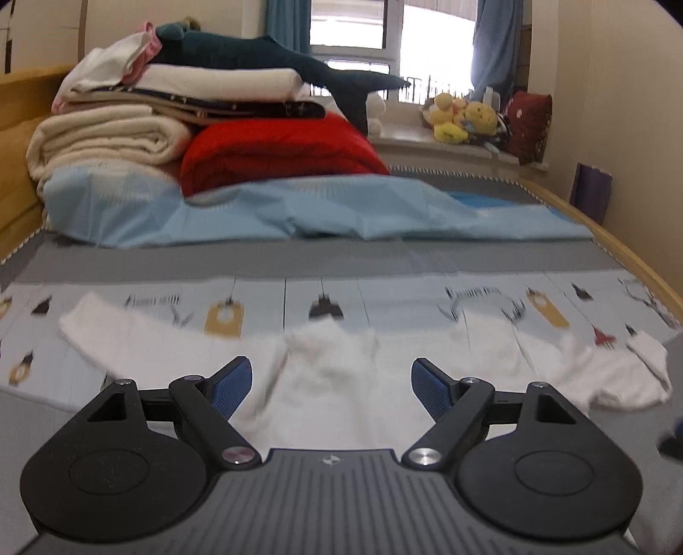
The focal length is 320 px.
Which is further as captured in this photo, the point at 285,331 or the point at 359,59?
the point at 359,59

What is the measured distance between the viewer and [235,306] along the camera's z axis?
0.51m

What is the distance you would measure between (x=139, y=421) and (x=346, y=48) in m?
2.20

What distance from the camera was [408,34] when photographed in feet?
5.08

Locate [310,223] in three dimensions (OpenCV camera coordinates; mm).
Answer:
(-54, -143, 710)

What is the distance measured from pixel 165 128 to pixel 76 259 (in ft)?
1.35

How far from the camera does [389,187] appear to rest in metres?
0.73

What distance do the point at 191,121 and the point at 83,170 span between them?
0.33m

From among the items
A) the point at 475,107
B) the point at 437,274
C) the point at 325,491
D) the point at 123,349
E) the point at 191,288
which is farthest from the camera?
the point at 475,107

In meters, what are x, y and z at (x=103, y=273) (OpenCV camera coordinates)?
(-0.512, -0.030, 0.572)

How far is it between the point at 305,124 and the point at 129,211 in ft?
1.65

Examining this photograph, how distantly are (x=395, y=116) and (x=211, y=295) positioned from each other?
1.70 meters

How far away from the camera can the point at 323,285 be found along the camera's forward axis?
57.7 centimetres

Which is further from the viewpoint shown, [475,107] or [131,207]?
[475,107]

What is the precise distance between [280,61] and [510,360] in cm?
94.4

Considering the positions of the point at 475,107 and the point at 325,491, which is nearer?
the point at 325,491

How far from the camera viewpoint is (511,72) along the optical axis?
4.518ft

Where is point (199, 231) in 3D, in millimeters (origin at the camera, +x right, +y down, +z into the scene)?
(-320, -132, 704)

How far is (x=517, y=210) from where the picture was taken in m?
0.93

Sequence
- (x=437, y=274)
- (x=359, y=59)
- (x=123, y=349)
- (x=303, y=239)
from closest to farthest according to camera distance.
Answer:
(x=123, y=349) → (x=437, y=274) → (x=303, y=239) → (x=359, y=59)

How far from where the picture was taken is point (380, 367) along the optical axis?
0.42 m

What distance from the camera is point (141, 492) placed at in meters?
0.04

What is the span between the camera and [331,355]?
1.426ft
